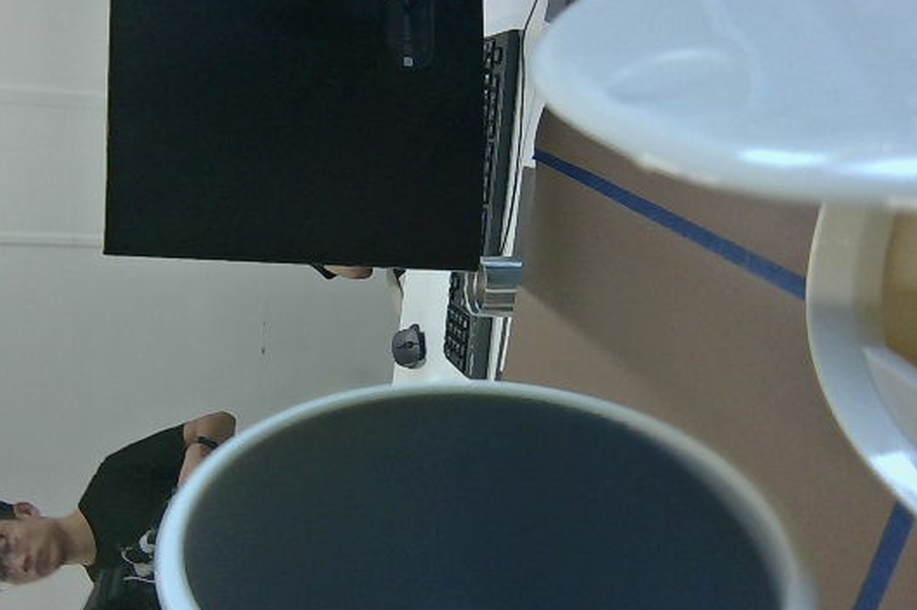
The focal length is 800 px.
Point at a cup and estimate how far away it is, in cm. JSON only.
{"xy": [487, 571], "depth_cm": 14.8}
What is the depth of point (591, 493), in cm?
14.0
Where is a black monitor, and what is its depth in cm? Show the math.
Pixel: (299, 85)
Opposite edges: (108, 77), (485, 86)
Size in the image = sqrt((485 - 108)**2 + (86 - 77)**2) = 377 px
True size ~ 31.8 cm
Depth = focal length * true size / size in the image = 800 * 31.8 / 377 = 67.5 cm
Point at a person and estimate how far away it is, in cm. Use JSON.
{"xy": [18, 543], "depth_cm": 187.1}
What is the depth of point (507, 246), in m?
0.983
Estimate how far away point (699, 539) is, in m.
0.131
